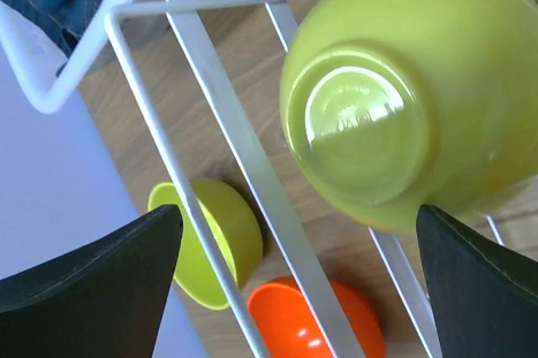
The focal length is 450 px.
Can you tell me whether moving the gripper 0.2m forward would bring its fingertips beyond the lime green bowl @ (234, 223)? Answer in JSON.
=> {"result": true}
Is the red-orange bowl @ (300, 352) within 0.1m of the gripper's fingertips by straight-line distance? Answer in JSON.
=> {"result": false}
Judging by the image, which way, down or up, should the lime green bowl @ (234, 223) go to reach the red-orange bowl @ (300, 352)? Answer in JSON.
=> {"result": "down"}
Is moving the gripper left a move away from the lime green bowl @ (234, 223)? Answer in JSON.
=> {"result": false}
